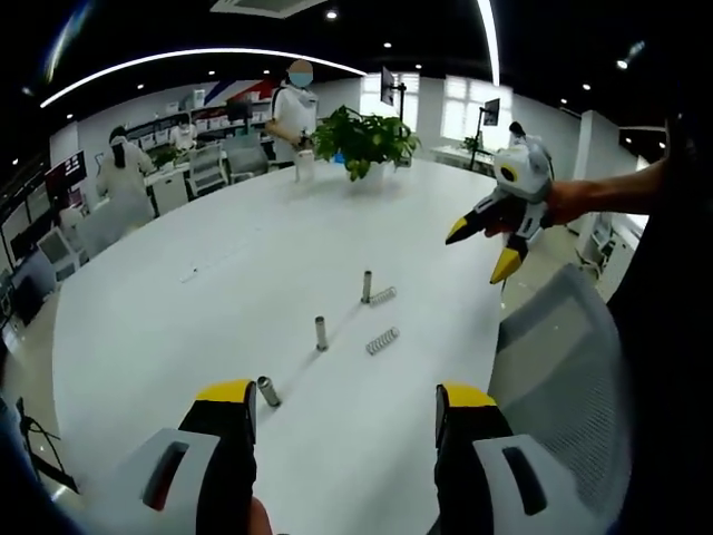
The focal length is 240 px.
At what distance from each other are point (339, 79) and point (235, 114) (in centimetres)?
346.8

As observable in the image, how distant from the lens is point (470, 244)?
0.557 m

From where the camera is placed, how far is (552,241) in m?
2.431

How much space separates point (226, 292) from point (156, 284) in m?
0.210

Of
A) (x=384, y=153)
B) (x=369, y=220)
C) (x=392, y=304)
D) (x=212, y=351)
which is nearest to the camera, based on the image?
(x=212, y=351)

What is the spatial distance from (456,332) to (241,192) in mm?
965

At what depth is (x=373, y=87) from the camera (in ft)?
14.857

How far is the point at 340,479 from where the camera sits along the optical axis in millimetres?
172

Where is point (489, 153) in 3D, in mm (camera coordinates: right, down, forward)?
(1587, -1423, 2080)

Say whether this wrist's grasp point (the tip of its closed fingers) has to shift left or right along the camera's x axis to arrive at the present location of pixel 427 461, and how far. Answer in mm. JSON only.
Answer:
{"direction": "right", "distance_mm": 77}

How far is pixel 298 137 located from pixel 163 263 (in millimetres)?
1231

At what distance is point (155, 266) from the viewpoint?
454 mm

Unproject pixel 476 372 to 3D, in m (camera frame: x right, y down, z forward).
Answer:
(0.172, 0.130, 0.272)

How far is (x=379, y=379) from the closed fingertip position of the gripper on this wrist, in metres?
0.174

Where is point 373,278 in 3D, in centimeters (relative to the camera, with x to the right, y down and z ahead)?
(4.2, 0.1, 43.4)

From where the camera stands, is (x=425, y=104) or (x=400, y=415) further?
(x=425, y=104)

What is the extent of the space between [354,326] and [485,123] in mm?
3103

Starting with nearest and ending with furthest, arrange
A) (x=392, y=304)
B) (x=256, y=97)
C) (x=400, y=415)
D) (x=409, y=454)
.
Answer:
(x=409, y=454)
(x=400, y=415)
(x=392, y=304)
(x=256, y=97)

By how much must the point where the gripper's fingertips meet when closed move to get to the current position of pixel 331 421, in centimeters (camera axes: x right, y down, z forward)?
(-2.5, 10.2, 11.1)

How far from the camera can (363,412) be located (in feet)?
0.775

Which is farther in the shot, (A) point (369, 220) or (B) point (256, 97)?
(B) point (256, 97)

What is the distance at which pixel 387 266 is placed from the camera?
463 mm

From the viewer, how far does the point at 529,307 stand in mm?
295

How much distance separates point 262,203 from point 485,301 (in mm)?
742

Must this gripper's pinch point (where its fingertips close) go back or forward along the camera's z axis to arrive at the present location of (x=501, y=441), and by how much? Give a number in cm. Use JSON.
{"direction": "back", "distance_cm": 6.6}

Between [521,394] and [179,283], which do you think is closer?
[521,394]

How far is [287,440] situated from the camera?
204 mm
